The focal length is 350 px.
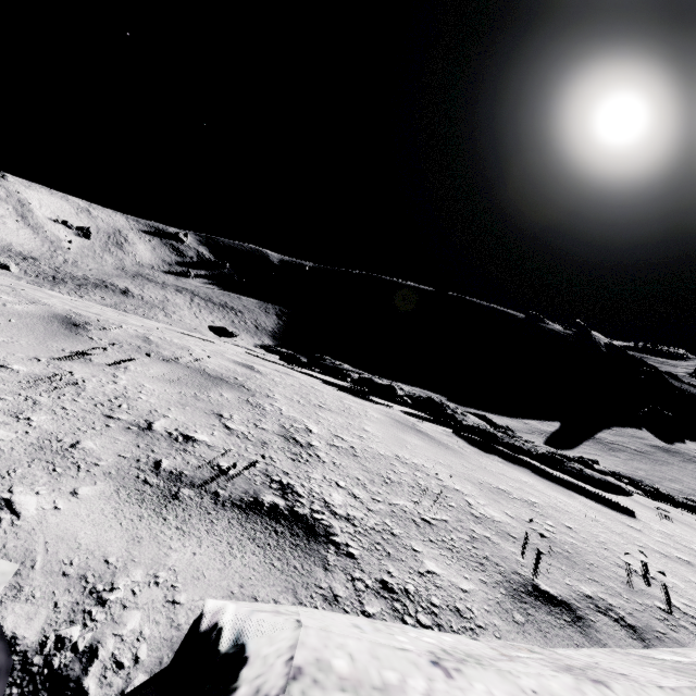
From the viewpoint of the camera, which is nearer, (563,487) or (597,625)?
(597,625)

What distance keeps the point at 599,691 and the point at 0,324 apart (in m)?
4.38

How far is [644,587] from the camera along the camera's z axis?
221cm

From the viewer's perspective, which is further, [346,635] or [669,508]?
[669,508]

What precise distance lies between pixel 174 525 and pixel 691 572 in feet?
12.4

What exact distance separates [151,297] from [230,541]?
246 feet

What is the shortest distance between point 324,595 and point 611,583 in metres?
1.94

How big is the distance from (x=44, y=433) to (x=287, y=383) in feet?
9.64

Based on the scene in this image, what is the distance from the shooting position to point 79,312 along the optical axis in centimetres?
437

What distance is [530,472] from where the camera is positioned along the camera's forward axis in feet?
14.7

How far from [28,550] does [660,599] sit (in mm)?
3220

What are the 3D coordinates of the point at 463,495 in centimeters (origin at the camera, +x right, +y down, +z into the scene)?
(90, 115, 271)

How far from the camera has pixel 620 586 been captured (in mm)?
2117

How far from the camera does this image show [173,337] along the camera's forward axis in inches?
202

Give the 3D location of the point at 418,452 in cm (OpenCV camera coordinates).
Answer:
(68, 102, 338)

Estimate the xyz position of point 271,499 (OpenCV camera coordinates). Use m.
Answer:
(-0.39, 0.78, 1.79)

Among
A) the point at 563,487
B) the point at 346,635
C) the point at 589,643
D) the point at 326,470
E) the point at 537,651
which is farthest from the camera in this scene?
the point at 563,487

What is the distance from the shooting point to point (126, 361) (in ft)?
10.3

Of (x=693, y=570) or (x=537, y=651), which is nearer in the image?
(x=537, y=651)

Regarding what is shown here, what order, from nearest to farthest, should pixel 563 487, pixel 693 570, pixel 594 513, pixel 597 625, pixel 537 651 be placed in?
pixel 537 651
pixel 597 625
pixel 693 570
pixel 594 513
pixel 563 487

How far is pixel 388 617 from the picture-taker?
1.32m

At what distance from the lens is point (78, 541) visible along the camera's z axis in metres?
1.18

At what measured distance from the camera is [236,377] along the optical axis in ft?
12.6
